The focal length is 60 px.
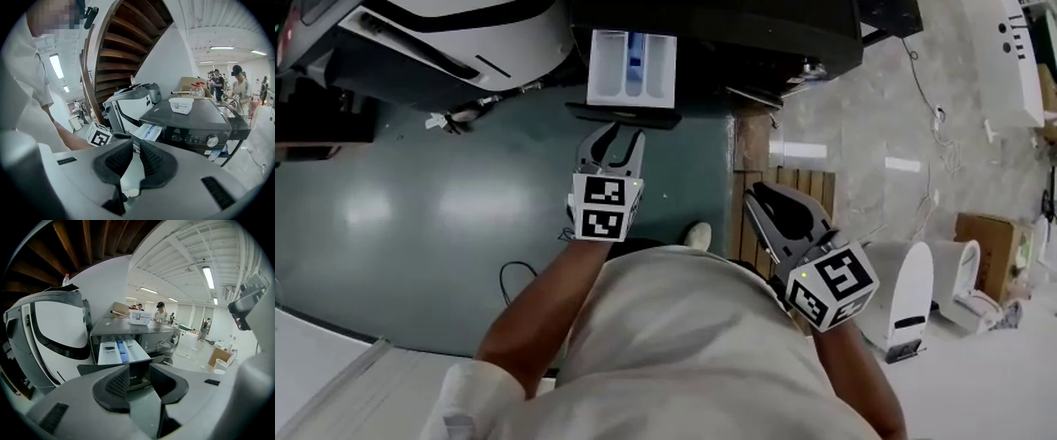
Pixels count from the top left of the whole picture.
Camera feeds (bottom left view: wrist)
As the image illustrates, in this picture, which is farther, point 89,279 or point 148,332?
point 89,279

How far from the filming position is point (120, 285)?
136.9 centimetres

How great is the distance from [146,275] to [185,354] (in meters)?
3.553

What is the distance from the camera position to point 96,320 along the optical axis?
133.5 centimetres

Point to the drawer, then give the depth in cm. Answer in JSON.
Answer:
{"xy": [120, 351], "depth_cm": 24.0}

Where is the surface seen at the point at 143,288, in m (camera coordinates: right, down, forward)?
(0.286, -2.419, 3.286)

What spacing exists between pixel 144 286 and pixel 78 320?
13.654ft

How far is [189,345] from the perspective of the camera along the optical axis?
8.330 ft

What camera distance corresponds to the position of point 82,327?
0.395 metres

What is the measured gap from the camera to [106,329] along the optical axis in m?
0.280

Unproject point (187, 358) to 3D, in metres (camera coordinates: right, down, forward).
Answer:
(1.684, 0.923, 1.817)

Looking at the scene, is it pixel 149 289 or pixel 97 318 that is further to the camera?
pixel 149 289

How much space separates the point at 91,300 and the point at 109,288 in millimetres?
483

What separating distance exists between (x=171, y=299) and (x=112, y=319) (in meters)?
5.517

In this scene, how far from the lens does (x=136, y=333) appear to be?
27.9 centimetres

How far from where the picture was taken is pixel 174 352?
19.31 inches

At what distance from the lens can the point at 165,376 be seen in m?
0.069

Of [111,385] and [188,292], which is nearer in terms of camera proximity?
[111,385]
